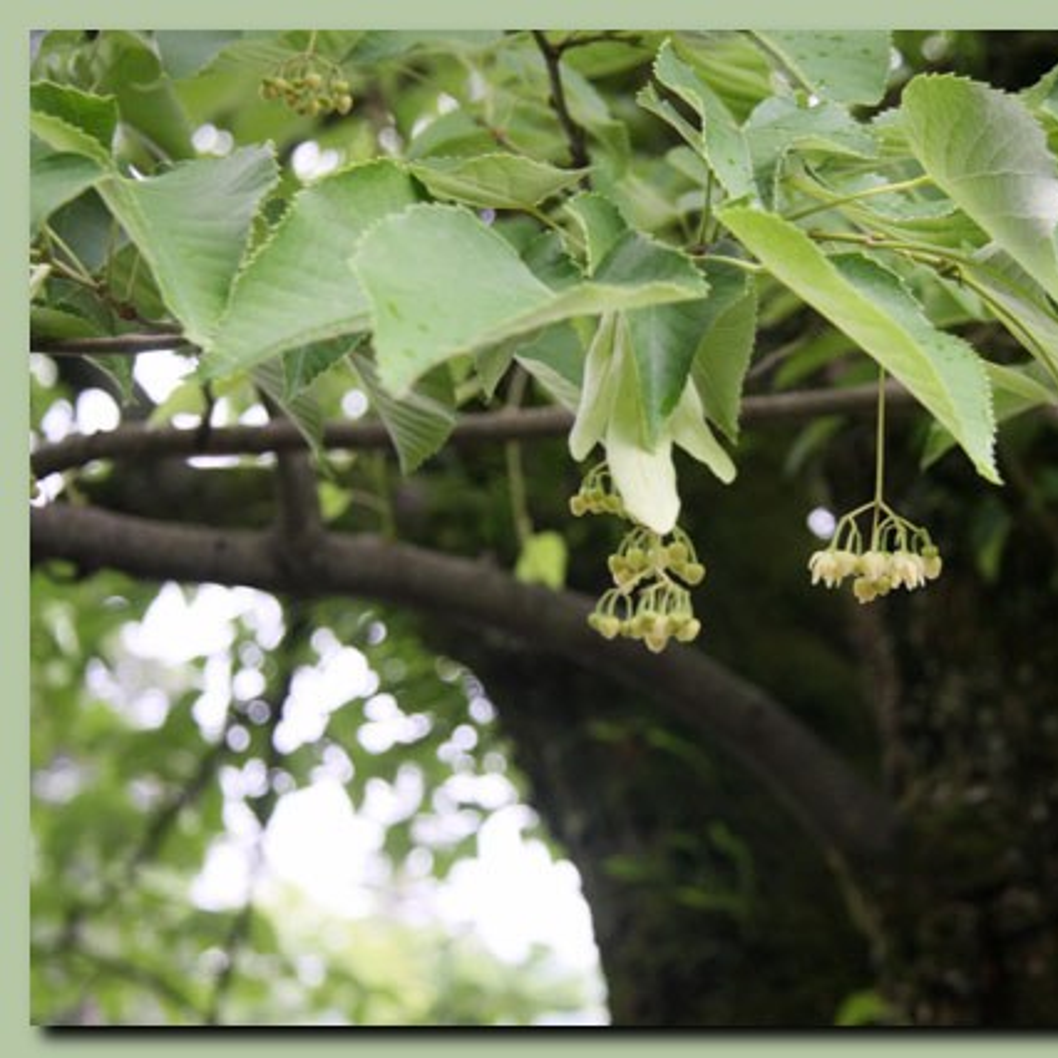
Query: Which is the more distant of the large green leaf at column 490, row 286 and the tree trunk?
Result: The tree trunk is farther.
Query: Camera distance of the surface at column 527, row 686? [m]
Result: That's 1.88 metres.
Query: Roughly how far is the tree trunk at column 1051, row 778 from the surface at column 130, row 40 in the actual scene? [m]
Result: Just about 0.66 metres.
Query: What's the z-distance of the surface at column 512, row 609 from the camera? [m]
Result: The camera is 1.42 metres from the surface at column 512, row 609.
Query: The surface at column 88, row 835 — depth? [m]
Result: Somewhere near 2.09 metres.
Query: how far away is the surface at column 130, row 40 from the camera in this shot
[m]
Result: About 1.10 metres.
